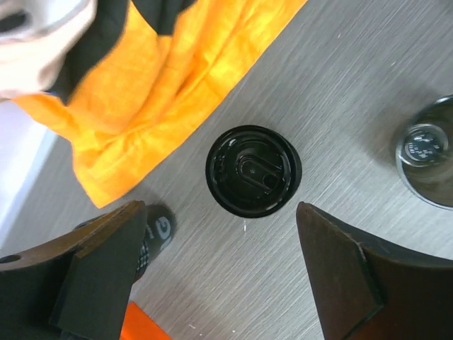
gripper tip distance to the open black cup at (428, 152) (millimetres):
254
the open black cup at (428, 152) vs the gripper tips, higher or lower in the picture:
higher
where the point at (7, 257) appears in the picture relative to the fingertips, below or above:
below
